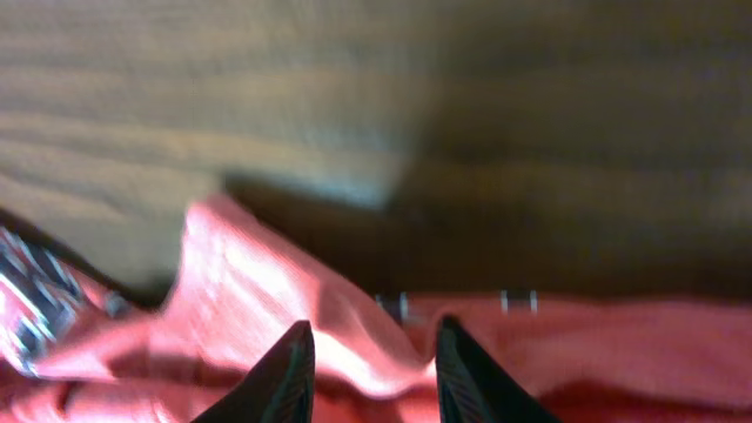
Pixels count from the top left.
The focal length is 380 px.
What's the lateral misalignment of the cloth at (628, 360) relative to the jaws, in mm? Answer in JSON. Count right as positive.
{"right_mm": 73}

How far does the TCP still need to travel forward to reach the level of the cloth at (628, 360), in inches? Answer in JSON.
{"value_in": 0.4}

